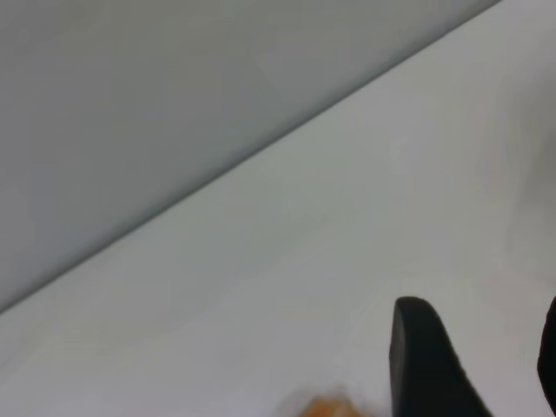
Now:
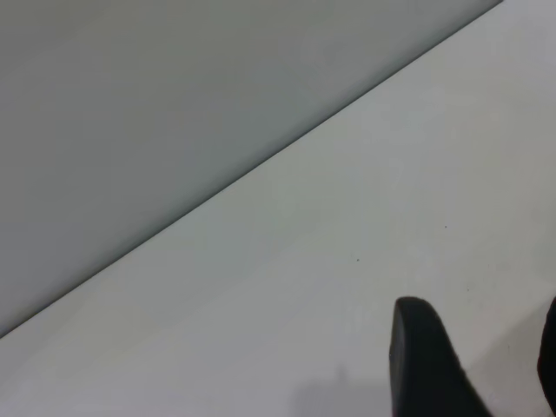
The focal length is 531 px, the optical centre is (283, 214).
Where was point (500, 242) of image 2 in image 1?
[494, 216]
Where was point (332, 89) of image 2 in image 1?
[345, 75]
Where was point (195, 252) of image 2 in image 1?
[213, 220]
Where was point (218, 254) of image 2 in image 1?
[235, 221]
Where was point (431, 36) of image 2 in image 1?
[438, 30]
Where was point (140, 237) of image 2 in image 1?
[163, 206]
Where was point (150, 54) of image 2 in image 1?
[183, 31]
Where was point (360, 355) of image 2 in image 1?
[362, 313]
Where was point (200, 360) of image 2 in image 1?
[216, 314]
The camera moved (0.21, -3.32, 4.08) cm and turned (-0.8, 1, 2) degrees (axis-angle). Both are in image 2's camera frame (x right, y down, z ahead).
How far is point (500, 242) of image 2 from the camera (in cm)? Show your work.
In image 1: (494, 216)
Lens distortion: small
Corrected for the turn = (494, 216) rotated by (0.8, -1, -2) degrees = (483, 201)
Disparity in y = 201 - 242 = -41 px
Pixels from centre = 201 - 214 = -13 px
Depth = (focal length × move down - pixels from centre × move ahead) / disparity = (531 × (-3.32) - (-13) × 4.08) / (-41) = (-1762.92 - (-53.04)) / (-41) = -1709.88 / (-41) = 41.7 cm
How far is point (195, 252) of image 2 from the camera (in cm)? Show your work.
In image 1: (213, 220)
Lens distortion: small
Corrected for the turn = (213, 220) rotated by (0.8, -1, -2) degrees = (204, 215)
Disparity in y = 215 - 252 = -37 px
Pixels from centre = 215 - 214 = 1 px
Depth = (focal length × move down - pixels from centre × move ahead) / disparity = (531 × (-3.32) - 1 × 4.08) / (-37) = (-1762.92 - 4.08) / (-37) = -1767 / (-37) = 47.8 cm
